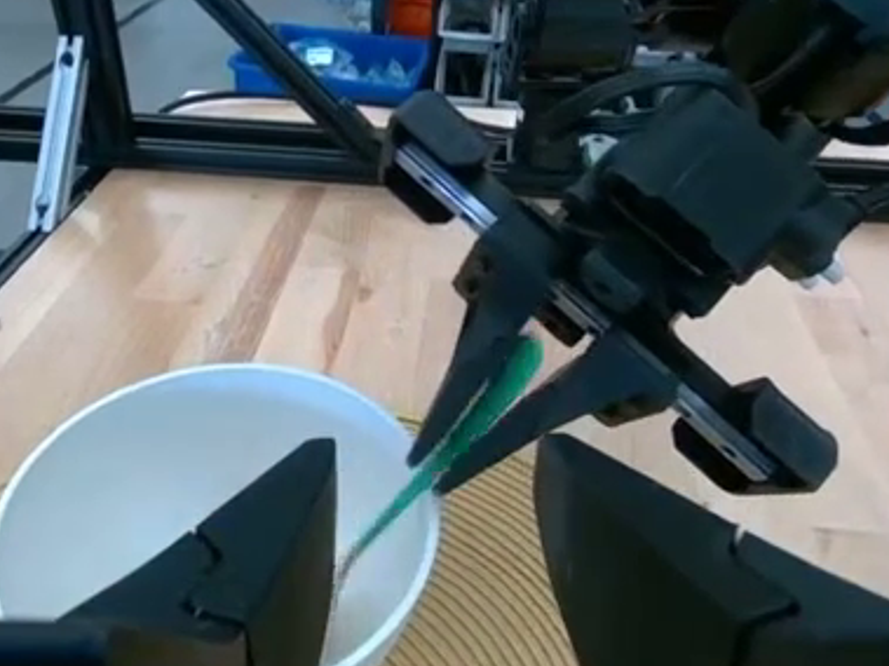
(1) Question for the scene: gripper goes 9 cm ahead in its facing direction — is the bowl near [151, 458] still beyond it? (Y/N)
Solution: Y
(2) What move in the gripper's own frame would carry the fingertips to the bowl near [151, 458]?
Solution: Using the gripper's own axes, the move from the fingertips to the bowl near [151, 458] is 3.9 in to the left, 4.1 in down and 7.1 in forward.
